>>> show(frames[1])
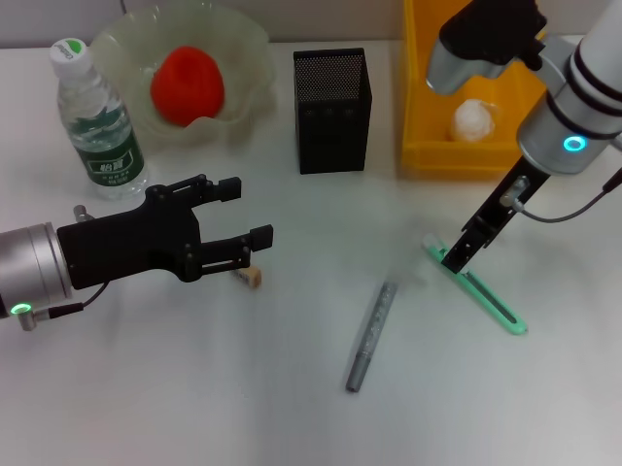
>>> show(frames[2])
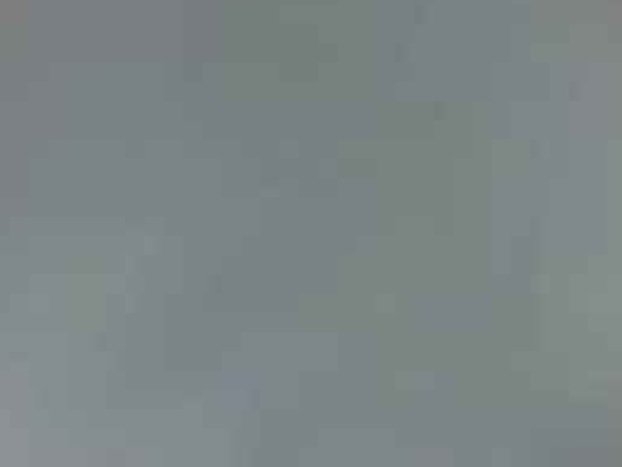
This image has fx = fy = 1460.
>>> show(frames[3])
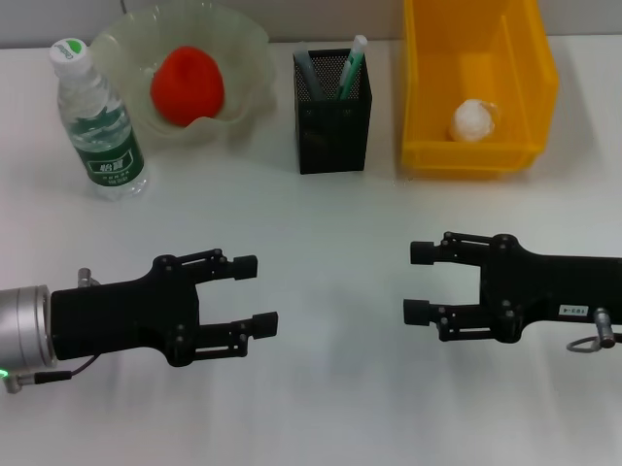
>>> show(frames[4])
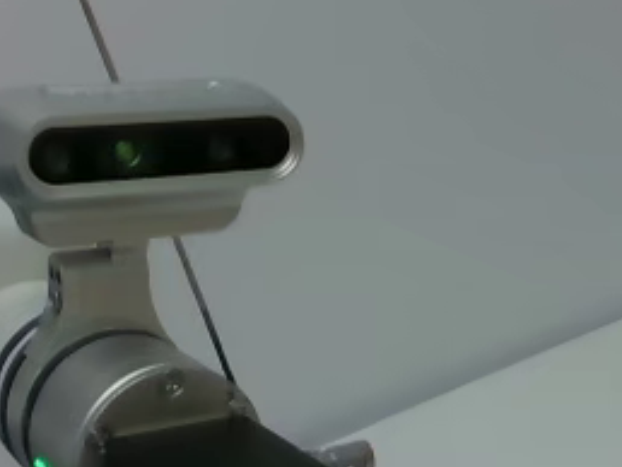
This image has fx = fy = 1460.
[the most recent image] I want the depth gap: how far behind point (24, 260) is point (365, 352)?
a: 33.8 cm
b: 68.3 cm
a

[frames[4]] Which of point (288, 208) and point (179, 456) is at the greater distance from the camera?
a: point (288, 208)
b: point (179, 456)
a

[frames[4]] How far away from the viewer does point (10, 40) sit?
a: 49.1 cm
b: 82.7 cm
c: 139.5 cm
b

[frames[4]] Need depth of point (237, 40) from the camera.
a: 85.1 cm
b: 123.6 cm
a

